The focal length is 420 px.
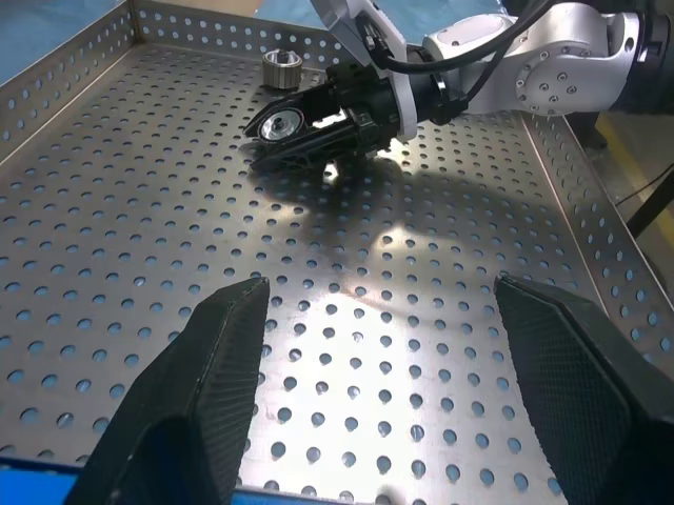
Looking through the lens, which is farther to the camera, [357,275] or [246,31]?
[246,31]

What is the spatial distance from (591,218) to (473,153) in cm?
10.9

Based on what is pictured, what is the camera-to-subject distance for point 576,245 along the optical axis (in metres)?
0.287

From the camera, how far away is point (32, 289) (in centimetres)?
20.9

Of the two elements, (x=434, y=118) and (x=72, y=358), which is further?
(x=434, y=118)

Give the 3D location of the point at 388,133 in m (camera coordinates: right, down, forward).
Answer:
(0.033, -0.083, 0.279)

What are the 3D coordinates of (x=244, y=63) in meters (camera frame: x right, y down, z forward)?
(-0.094, -0.194, 0.411)

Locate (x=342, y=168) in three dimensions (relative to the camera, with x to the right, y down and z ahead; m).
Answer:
(0.003, -0.065, 0.310)

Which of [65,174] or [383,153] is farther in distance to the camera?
[383,153]

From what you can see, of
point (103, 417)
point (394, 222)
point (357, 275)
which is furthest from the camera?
point (394, 222)

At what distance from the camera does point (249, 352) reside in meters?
0.086

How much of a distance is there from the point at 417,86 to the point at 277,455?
233 mm

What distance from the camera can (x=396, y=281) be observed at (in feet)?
0.780

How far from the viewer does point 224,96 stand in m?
0.359

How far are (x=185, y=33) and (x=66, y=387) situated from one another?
1.204 feet

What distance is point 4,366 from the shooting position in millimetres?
180

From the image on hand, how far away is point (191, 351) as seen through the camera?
0.069 metres

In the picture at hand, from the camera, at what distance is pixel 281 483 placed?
161mm

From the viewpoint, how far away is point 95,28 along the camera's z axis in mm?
353

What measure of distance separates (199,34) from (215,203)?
24.5 centimetres

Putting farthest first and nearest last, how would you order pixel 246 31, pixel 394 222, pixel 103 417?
pixel 246 31, pixel 394 222, pixel 103 417

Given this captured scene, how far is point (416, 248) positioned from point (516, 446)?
12.1 cm

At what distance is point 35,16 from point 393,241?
470mm
